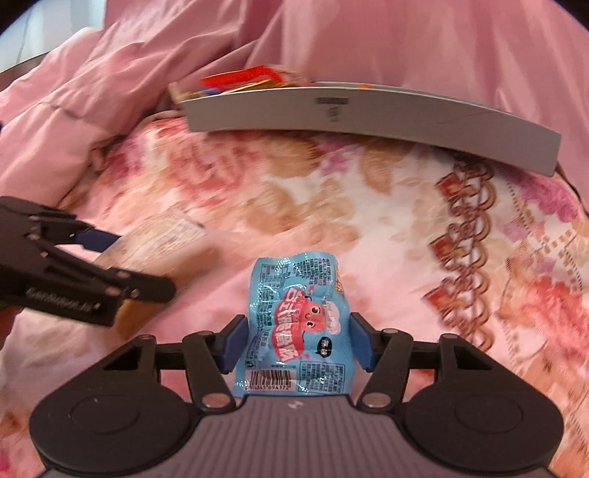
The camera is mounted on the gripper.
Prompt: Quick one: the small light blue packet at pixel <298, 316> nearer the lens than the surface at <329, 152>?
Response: yes

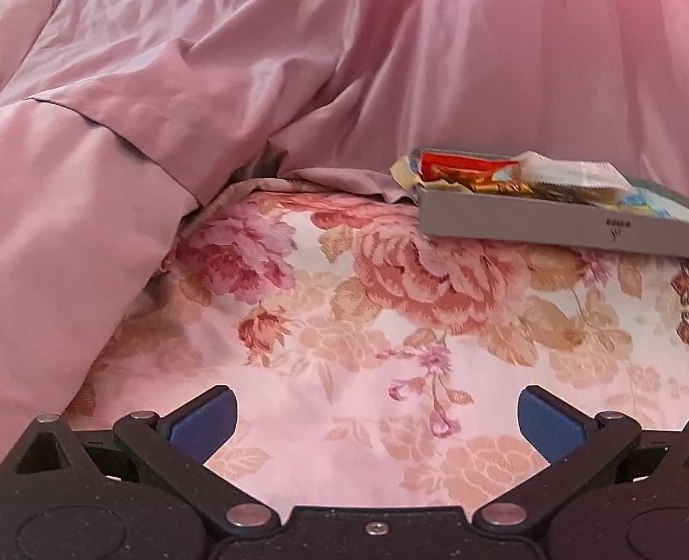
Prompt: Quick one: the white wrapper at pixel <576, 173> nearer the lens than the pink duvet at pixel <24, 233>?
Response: no

